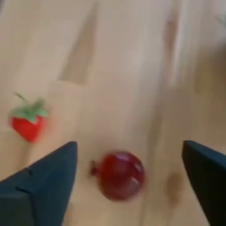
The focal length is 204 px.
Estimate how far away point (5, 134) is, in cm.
21.8
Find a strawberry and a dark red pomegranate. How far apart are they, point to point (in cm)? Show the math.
Strawberry: at (27, 123), depth ≈ 19.6 cm
Dark red pomegranate: at (120, 176), depth ≈ 17.7 cm
Offset in the image plane ≈ 10.0 cm
Depth offset = 19.6 − 17.7 = 1.9 cm
Distance = √(offset in the image plane² + depth offset²) = √(10.0² + 1.9²) = 10.2 cm
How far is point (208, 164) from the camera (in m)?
0.080
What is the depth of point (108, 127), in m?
0.221
